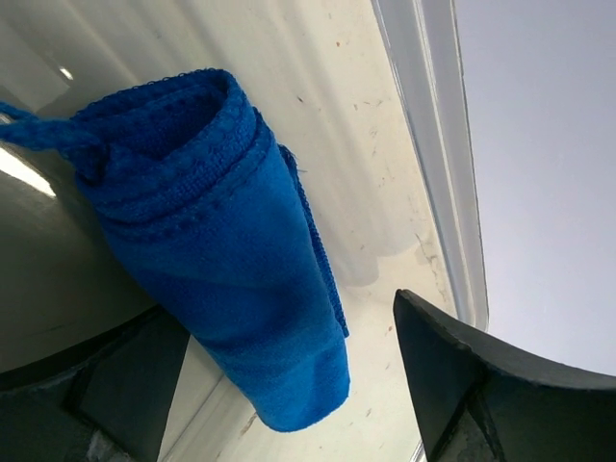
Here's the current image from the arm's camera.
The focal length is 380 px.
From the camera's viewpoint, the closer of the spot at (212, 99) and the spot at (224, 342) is the spot at (212, 99).
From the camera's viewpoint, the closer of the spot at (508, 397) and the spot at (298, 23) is the spot at (508, 397).
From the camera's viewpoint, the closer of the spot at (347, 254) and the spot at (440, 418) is the spot at (440, 418).
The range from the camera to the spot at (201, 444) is 7 in.
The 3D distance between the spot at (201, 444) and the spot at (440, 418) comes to 5 in.
